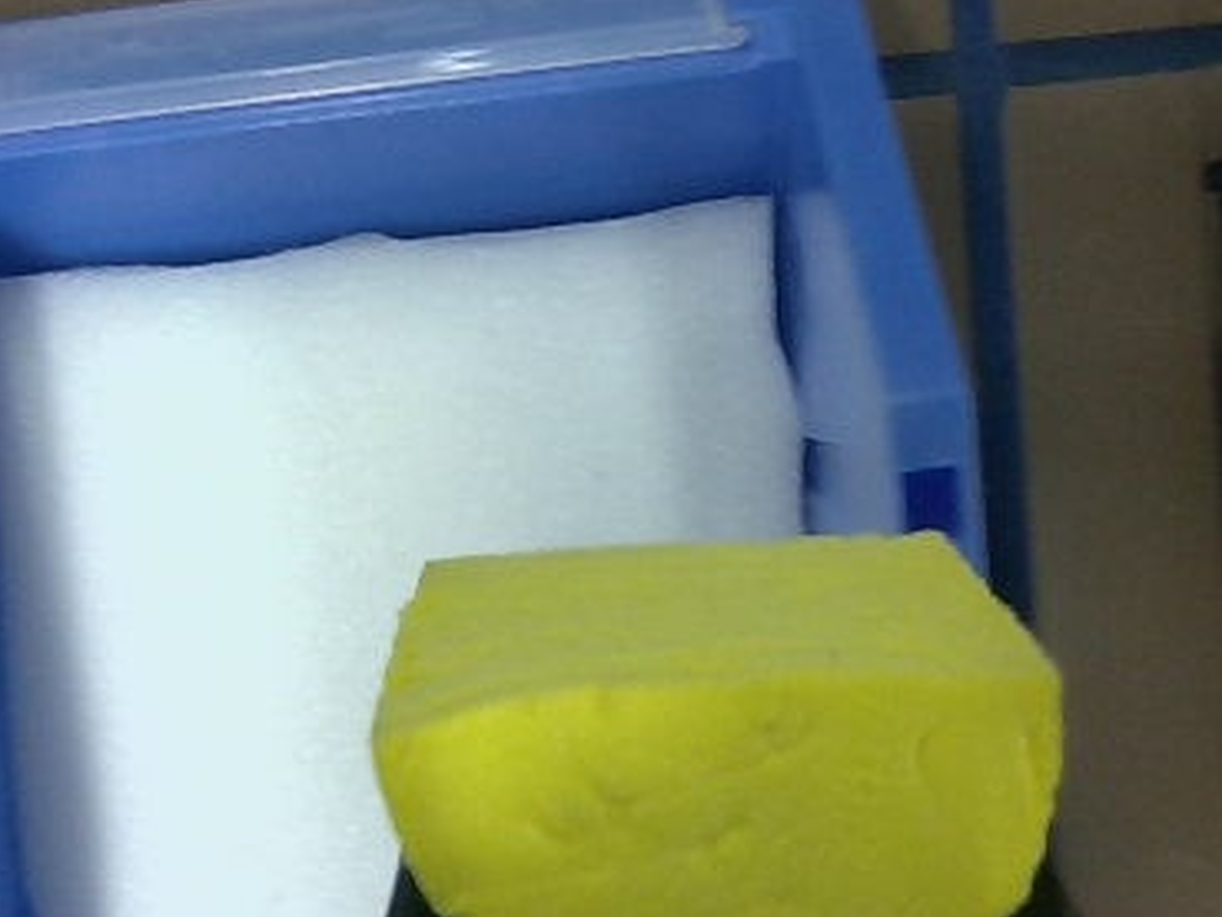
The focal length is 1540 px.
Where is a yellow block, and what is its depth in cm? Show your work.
Location: (722, 795)
Edges: (406, 848), (1041, 848)
Apparent span = 1041 - 406 = 635 px
Physical span ≈ 5.3 cm
Depth = focal length * physical span / apparent span = 1540 * 5.3 / 635 = 12.9 cm
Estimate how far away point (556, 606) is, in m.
0.148
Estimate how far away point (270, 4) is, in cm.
31.0
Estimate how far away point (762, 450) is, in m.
0.315
